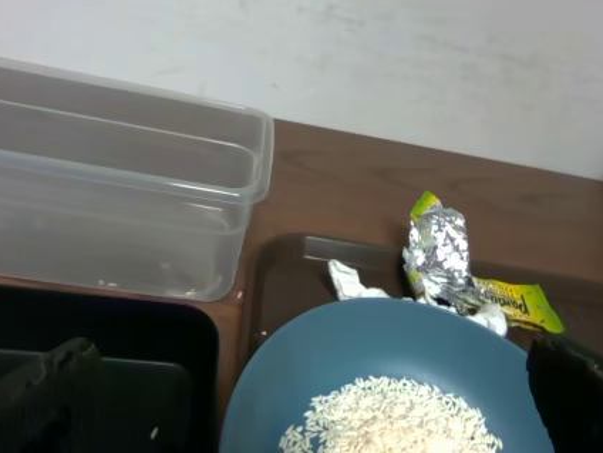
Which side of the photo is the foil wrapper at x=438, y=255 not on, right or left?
Left

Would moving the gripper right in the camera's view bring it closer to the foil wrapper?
Yes

